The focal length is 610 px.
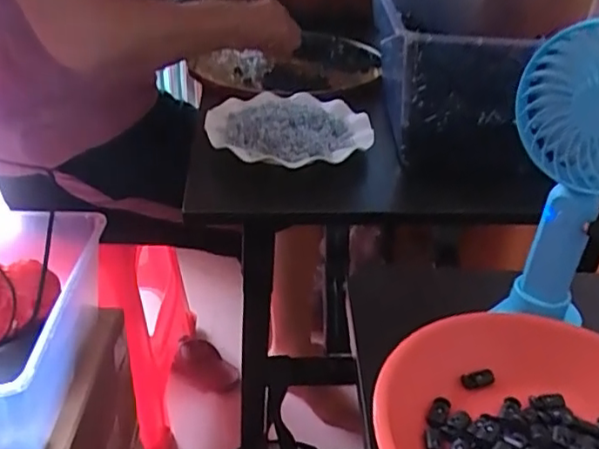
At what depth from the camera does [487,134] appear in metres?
0.634

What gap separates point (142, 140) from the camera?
86.4 cm

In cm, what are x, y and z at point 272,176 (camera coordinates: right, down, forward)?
(-2.7, -4.9, 61.0)

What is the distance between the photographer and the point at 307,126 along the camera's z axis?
66.4 centimetres

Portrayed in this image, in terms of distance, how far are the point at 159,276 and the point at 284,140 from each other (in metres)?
0.875

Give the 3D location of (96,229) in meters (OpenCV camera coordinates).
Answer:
(-0.254, 0.006, 0.753)

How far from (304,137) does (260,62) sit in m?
0.312

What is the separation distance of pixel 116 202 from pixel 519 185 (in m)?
0.597

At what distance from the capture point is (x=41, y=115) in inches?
33.39

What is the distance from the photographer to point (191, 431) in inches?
54.35

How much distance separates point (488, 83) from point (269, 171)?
0.803 feet

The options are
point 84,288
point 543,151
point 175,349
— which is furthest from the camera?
point 175,349

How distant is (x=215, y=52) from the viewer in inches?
38.46

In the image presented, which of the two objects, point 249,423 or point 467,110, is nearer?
point 467,110

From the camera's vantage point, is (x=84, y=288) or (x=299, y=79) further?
(x=299, y=79)

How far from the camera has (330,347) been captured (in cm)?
76.2

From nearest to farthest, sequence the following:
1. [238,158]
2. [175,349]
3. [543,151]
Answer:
[543,151] → [238,158] → [175,349]

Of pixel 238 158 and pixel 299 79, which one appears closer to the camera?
pixel 238 158

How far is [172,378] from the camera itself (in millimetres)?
1398

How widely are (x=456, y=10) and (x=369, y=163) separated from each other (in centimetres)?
44.3

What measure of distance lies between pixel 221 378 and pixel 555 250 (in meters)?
1.083

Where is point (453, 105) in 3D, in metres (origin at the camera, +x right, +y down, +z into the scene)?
(0.167, -0.129, 0.661)

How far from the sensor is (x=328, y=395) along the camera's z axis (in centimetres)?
115.8
